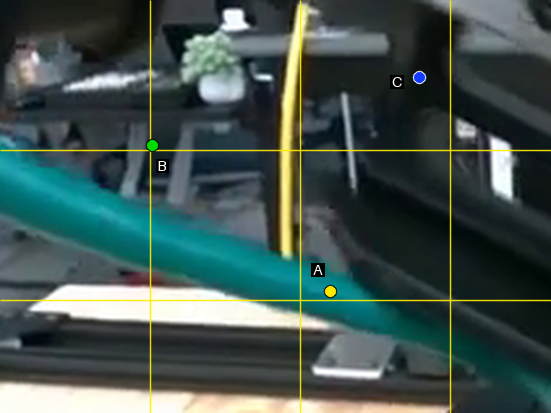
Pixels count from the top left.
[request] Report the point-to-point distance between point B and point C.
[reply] approx 9.6 ft
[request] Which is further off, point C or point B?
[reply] Farther: point B
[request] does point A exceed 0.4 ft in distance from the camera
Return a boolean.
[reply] false
